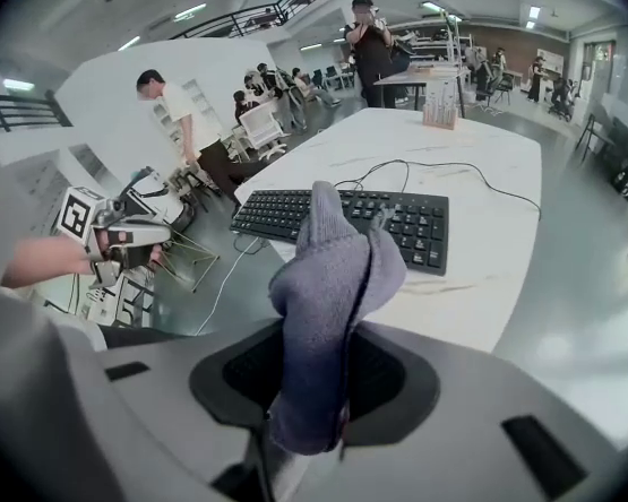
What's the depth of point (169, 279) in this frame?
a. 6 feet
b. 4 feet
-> a
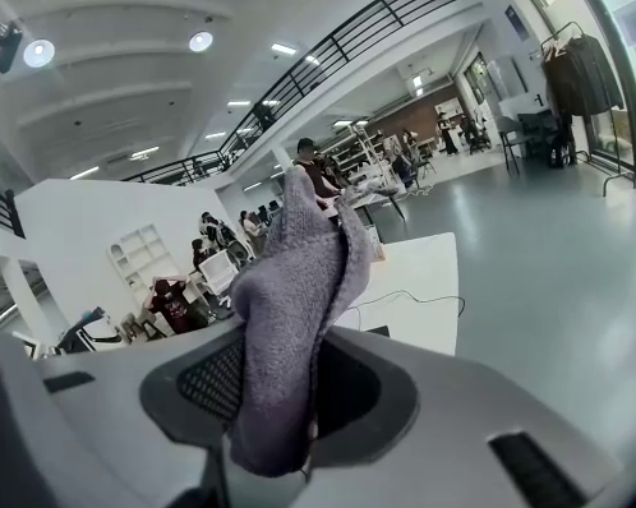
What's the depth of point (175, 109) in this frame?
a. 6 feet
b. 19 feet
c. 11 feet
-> c
